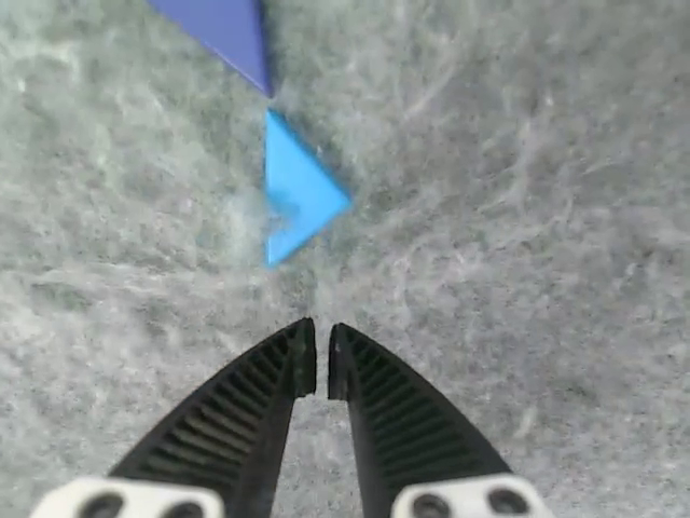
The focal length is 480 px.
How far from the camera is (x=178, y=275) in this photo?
159 mm

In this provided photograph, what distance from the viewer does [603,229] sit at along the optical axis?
0.492 ft

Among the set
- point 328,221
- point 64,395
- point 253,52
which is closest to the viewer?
point 253,52

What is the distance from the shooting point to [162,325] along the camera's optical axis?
0.17 meters

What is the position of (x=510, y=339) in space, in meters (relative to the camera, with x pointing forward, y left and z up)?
(0.167, -0.053, -0.027)

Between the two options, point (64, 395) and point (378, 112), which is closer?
point (378, 112)

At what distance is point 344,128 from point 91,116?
0.07m

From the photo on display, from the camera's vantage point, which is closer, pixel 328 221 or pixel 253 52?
pixel 253 52

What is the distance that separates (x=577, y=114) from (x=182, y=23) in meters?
0.11

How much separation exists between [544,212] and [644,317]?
0.174 feet

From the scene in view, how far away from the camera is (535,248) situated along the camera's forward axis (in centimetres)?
15.3

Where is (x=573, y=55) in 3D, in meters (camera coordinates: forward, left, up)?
(0.131, -0.059, 0.055)

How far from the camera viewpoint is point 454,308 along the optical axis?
6.39 inches

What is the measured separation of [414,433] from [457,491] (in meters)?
0.02

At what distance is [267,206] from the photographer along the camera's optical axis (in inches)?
5.75

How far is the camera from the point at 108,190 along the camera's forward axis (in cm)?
14.9

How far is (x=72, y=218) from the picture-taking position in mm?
153
